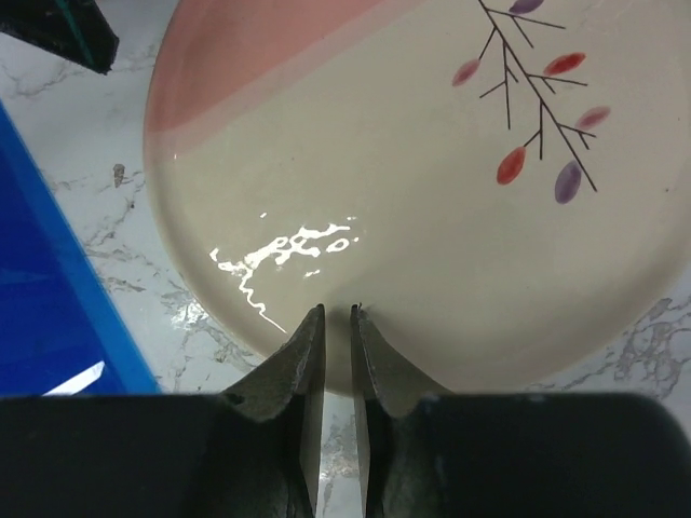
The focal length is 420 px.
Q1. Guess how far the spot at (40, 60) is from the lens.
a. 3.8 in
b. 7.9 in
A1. b

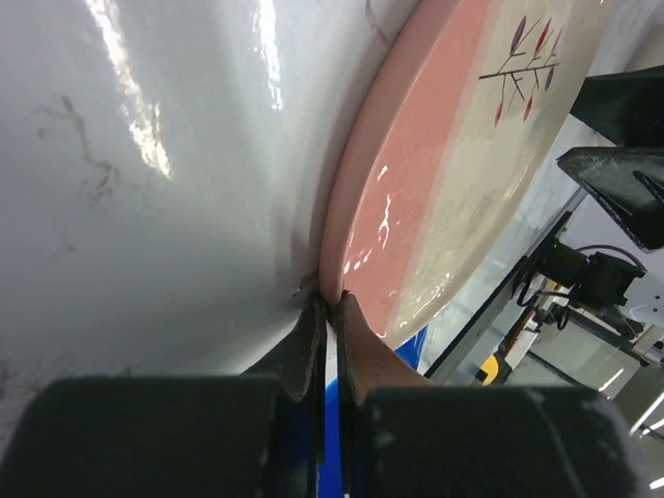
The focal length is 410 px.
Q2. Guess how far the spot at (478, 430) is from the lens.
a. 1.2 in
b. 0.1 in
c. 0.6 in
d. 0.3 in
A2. a

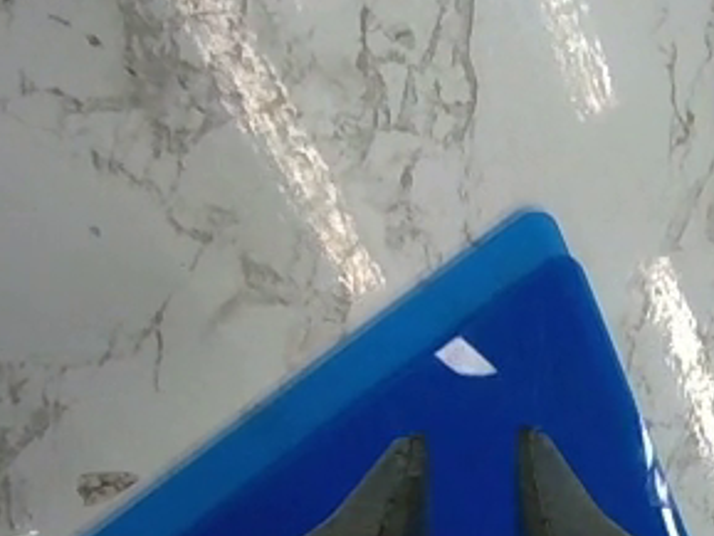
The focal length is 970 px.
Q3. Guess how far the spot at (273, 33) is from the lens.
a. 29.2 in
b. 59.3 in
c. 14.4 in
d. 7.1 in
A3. d

